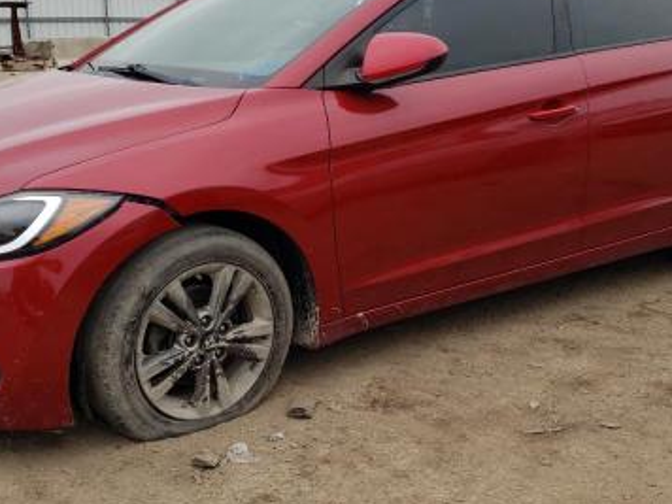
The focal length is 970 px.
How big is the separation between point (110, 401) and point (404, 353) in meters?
1.24

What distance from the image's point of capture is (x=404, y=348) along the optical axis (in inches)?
147

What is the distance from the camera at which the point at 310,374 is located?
3.53 m

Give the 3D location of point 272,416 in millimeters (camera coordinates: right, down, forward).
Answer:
(-207, 534, 3184)

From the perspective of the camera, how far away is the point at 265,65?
10.8 feet

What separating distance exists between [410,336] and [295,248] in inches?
35.2

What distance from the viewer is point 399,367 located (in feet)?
11.7

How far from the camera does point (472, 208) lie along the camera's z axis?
352 cm

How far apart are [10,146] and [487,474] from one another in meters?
1.69

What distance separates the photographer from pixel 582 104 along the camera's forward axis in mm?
3774

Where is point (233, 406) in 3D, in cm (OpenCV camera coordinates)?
(-33, 49, 312)

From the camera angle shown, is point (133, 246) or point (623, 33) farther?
point (623, 33)

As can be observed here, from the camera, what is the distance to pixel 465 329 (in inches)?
154

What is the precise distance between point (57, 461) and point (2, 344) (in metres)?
0.44

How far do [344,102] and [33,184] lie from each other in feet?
3.47

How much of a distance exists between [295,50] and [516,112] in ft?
2.86

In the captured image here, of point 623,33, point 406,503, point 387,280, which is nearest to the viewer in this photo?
point 406,503

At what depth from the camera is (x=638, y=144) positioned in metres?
3.99

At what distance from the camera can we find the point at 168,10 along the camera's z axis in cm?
435

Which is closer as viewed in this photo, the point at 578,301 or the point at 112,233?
the point at 112,233

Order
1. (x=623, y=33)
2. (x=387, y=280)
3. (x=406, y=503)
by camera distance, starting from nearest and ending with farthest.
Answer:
(x=406, y=503), (x=387, y=280), (x=623, y=33)

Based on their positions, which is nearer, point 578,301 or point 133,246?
point 133,246

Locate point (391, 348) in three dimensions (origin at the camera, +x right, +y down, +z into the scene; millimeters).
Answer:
(213, 367, 3743)
